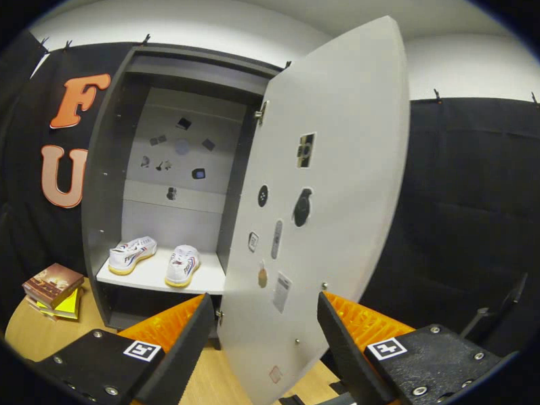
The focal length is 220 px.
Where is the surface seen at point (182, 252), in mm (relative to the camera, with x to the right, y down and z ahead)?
(-267, 174, 627)

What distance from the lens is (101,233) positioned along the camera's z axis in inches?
17.98

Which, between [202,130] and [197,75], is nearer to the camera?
[197,75]

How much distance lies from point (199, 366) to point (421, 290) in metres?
0.864

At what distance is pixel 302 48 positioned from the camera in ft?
4.074

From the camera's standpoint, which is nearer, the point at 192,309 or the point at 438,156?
the point at 192,309

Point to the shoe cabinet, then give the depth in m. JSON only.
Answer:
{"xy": [103, 177], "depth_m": 0.435}

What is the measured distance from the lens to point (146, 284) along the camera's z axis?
1.463 ft

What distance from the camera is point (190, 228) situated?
75.3 cm

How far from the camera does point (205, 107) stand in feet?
2.300

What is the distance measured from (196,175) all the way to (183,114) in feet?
0.830

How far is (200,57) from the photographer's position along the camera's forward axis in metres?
0.358

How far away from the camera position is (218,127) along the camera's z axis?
0.733 m

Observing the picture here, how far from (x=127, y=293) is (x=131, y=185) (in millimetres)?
430

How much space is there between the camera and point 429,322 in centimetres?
58.7

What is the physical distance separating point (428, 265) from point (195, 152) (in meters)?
1.010

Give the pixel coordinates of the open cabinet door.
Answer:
(316,210)

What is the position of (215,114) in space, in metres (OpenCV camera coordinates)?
(-0.192, -0.362, 0.719)

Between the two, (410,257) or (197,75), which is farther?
(410,257)
